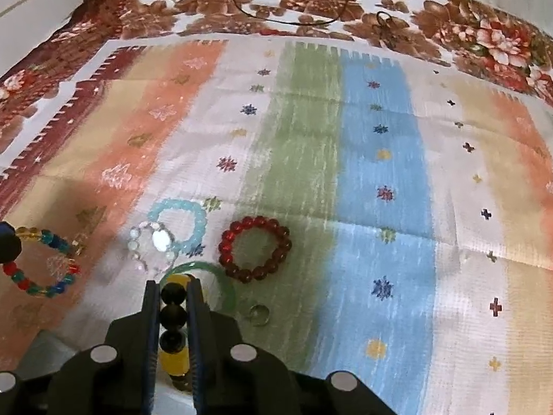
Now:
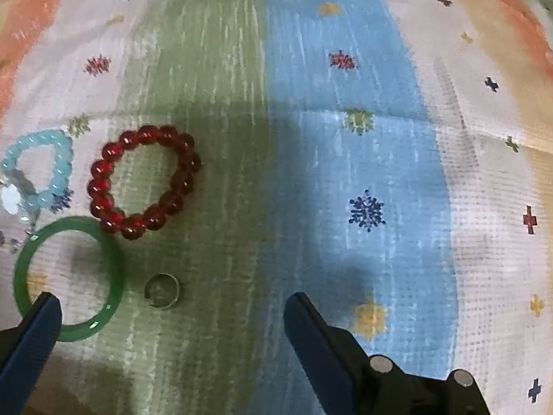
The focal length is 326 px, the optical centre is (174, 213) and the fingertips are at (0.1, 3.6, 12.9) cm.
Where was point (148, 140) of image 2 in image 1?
[261, 225]
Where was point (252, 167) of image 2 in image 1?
[320, 253]
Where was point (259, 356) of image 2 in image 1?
[310, 360]
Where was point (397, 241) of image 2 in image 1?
[398, 309]
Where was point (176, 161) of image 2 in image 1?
[276, 243]
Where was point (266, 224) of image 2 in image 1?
[324, 288]
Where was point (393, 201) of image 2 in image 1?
[399, 285]
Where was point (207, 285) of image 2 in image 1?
[284, 317]
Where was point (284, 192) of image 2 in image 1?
[336, 271]
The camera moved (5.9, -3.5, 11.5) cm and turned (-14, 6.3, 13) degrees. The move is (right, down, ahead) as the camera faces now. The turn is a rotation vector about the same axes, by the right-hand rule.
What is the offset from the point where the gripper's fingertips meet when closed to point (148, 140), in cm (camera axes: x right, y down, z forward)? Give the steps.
In image 1: (261, 225)
Lens distortion: small
With the camera's turn undone = (261, 225) rotated by (14, -6.3, -13) degrees = (217, 129)
Disparity in x = 217 - 148 = 69 px
Pixels from centre = 217 - 174 = 43 px
Depth = (focal length * move right - pixels from centre * move ahead) / disparity = (326 * 5.9 - 43 * 11.5) / 69 = (1923.4 - 494.5) / 69 = 1428.9 / 69 = 20.7 cm
Right of the camera = (x - centre x) * depth / focal length = (148 - 174) * 20.7 / 326 = -1.7 cm
Down from the camera = (y - centre y) * depth / focal length = (140 - 213) * 20.7 / 326 = -4.6 cm
Offset = (right, down, depth) - fingertips = (-1.7, -4.6, 20.7) - (0.1, 3.6, 12.9) = (-1.8, -8.2, 7.8) cm
Would the fingertips close on that exact spot? no
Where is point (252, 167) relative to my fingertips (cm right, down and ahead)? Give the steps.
In image 1: (320, 253)
Lens distortion: too large to triangulate
Depth: about 18.2 cm
Right of the camera = (x - centre x) * depth / focal length = (252 - 174) * 18.2 / 326 = 4.4 cm
Down from the camera = (y - centre y) * depth / focal length = (167 - 213) * 18.2 / 326 = -2.6 cm
Offset = (right, down, depth) - fingertips = (4.4, -2.6, 18.2) - (0.1, 3.6, 12.9) = (4.3, -6.2, 5.3) cm
Would the fingertips close on that exact spot? no
